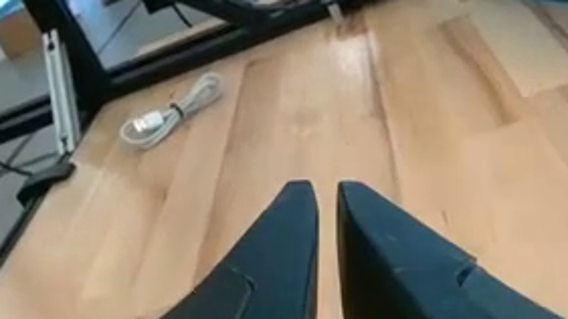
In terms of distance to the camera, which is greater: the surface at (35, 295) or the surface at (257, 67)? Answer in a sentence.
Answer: The surface at (257, 67) is further away.
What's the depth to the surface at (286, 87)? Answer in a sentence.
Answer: The surface at (286, 87) sits about 61 centimetres away.
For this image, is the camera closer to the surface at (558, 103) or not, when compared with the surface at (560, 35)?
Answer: yep
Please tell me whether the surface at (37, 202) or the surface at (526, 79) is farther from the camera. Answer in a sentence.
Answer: My answer is the surface at (37, 202).
